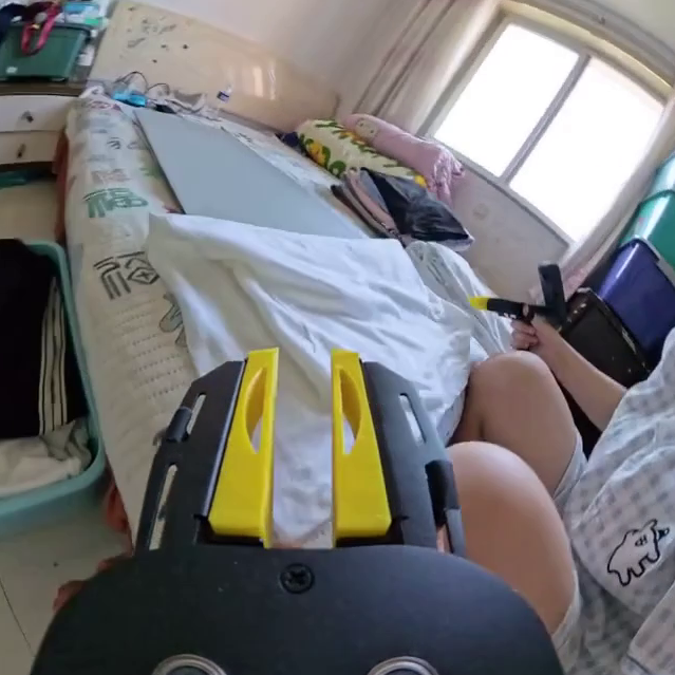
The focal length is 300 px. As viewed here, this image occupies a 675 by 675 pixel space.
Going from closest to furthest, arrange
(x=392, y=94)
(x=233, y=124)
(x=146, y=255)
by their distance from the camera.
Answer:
(x=146, y=255) < (x=233, y=124) < (x=392, y=94)

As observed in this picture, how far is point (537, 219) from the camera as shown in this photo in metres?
1.696

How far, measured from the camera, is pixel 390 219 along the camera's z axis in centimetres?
94.5

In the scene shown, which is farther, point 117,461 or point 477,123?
point 477,123

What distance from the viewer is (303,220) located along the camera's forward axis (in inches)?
24.26

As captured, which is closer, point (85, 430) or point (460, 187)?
point (85, 430)

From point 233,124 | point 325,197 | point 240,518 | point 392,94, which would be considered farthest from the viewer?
point 392,94

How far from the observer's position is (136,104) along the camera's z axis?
0.996 metres

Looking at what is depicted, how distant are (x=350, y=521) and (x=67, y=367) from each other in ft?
1.727

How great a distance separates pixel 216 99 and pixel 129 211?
1.766m

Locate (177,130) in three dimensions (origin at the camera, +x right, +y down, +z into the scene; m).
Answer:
(-0.564, -0.774, 0.829)

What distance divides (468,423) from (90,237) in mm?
618

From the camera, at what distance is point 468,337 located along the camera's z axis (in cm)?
53.5

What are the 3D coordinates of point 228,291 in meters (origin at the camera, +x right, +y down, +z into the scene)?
(-0.107, -0.047, 0.279)

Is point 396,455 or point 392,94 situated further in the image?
point 392,94

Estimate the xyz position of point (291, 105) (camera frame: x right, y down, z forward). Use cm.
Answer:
(-35.6, -207.4, 214.2)

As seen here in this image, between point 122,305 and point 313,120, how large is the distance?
2.244 meters

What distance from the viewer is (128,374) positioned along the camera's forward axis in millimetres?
202

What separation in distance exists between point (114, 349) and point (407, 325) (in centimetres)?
38.7

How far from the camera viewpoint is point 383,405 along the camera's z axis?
0.303 feet

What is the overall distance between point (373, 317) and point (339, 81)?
10.073ft

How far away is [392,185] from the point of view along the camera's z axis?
1006 millimetres

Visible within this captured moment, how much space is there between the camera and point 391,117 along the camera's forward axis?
2.033 m
